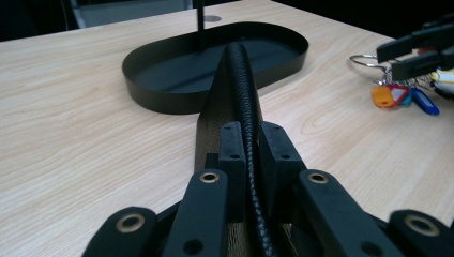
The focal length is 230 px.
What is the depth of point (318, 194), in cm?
6.4
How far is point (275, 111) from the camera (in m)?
0.285
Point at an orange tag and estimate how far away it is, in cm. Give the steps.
Pixel: (382, 95)
Endpoints: (373, 99), (391, 94)
Span in the image = √((391 − 373)² + (99 − 94)²) = 19 px
Real span ≈ 2.5 cm
Distance from the camera = focal length × real span ÷ span in the image = 230 × 2.5 ÷ 19 = 30.3 cm
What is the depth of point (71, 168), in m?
0.208
